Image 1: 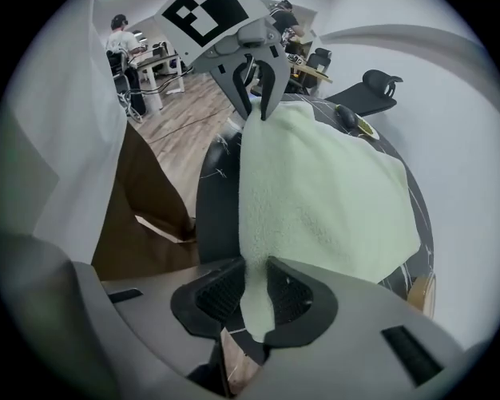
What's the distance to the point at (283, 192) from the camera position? roughly 132mm
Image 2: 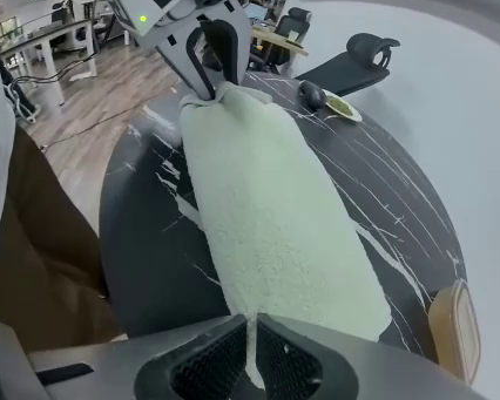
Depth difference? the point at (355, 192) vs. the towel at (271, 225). roughly 107mm
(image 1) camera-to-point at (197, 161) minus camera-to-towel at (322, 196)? roughly 908mm
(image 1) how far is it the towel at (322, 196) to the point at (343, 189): roughly 42mm
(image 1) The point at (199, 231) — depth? roughly 117mm
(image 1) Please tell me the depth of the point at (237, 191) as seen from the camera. roughly 139mm
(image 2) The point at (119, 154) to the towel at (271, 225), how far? roughly 179mm
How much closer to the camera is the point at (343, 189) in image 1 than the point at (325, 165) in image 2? 118mm
